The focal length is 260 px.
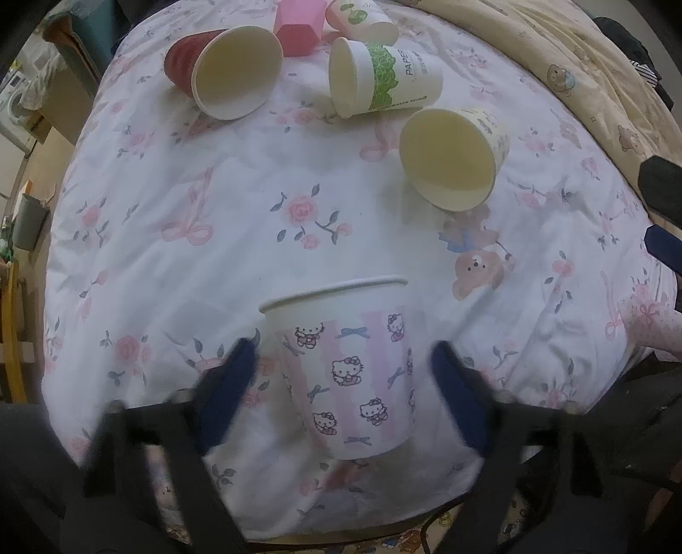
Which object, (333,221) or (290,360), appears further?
(333,221)

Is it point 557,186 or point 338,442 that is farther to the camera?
point 557,186

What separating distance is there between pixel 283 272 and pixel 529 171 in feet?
0.789

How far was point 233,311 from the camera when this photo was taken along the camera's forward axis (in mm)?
148

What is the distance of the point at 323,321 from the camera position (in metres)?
0.092

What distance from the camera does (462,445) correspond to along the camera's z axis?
12.5 centimetres

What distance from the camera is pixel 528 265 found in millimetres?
167

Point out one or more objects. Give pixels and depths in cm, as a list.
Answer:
- floral bed sheet (205, 179): 17.1 cm

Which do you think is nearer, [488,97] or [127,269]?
[127,269]

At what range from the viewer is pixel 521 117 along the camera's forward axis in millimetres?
210

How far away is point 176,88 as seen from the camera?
190 millimetres

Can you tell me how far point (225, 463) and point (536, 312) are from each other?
236 millimetres

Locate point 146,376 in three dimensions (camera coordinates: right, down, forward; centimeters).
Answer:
(-12.7, 6.7, 12.5)

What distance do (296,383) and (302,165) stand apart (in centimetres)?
14.9

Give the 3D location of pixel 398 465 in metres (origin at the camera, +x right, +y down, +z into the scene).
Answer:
(0.033, 0.112, 0.121)

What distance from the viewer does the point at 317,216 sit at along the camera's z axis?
0.564 feet

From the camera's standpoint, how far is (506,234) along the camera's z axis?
6.82 inches

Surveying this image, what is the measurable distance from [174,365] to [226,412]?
0.274 feet
